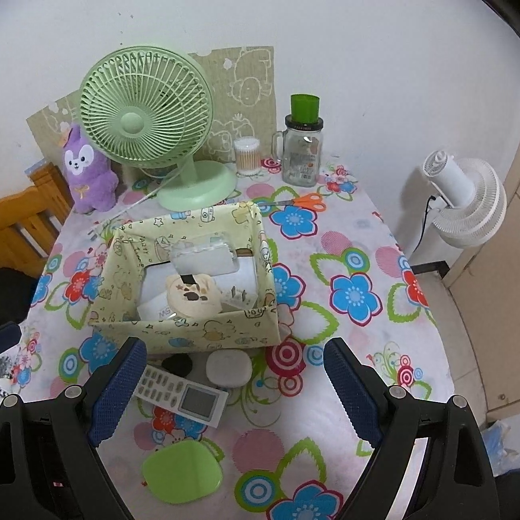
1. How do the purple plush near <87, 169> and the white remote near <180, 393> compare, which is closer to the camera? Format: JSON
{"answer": "white remote"}
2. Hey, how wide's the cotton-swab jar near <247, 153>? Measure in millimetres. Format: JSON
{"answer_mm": 51}
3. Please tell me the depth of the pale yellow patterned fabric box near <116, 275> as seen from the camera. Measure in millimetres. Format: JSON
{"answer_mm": 283}
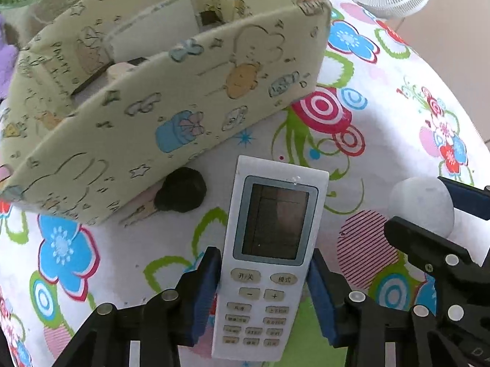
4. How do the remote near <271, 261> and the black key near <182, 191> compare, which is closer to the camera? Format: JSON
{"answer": "remote"}
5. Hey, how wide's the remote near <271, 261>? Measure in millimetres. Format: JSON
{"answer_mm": 43}
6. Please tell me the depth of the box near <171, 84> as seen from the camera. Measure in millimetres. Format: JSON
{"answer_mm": 78}
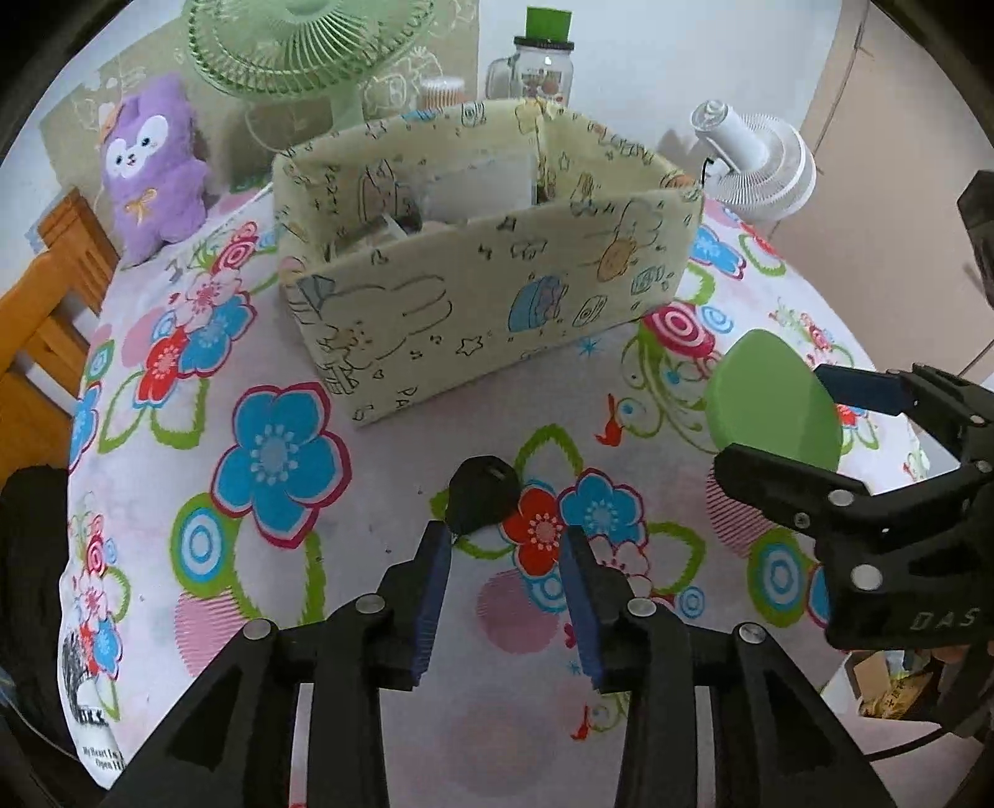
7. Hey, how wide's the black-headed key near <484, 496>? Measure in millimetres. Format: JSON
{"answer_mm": 35}
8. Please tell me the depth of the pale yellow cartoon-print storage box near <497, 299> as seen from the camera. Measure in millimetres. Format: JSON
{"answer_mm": 146}
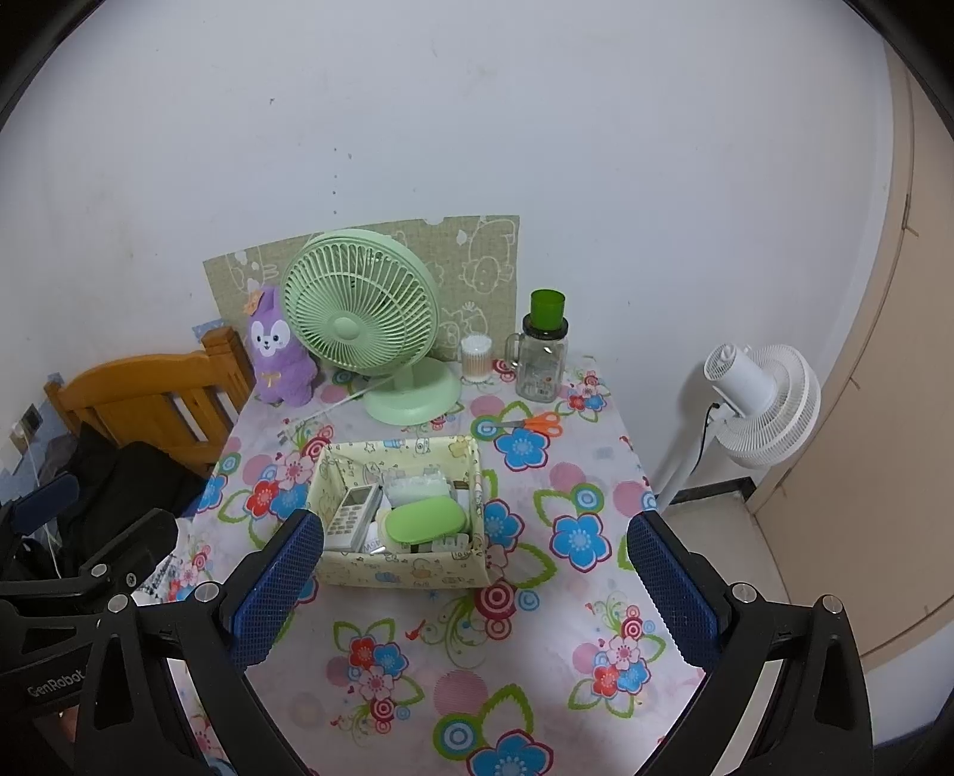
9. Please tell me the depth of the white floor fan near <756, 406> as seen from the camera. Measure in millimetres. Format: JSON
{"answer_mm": 588}
